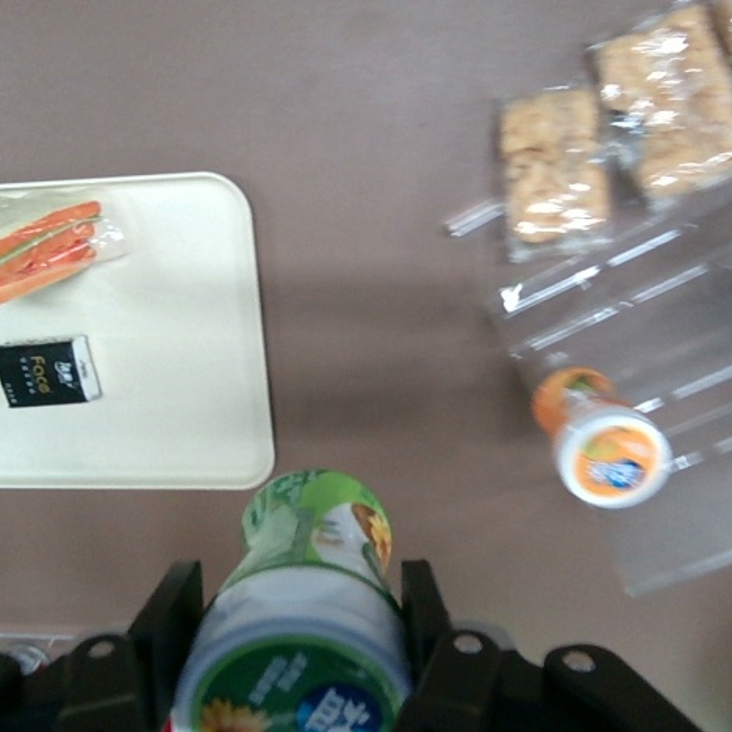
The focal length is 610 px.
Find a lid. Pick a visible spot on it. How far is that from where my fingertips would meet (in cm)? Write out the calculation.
Where the fingertips would meet: pixel (305, 583), depth ≈ 15.5 cm
Lid: pixel (612, 454), depth ≈ 31.6 cm
Ahead = object depth - fingertip depth = 31.6 - 15.5 = 16.1 cm
Right of the fingertips ≈ 15.1 cm
Down from the fingertips ≈ -1.2 cm
Straight-line distance = √(ahead² + right² + down²) = √(16.1² + 15.1² + (-1.2)²) = 22.1 cm
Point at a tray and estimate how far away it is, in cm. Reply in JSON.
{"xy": [168, 313], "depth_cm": 49.2}
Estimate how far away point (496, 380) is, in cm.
48.7
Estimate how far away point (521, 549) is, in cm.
53.8
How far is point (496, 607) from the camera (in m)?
0.562
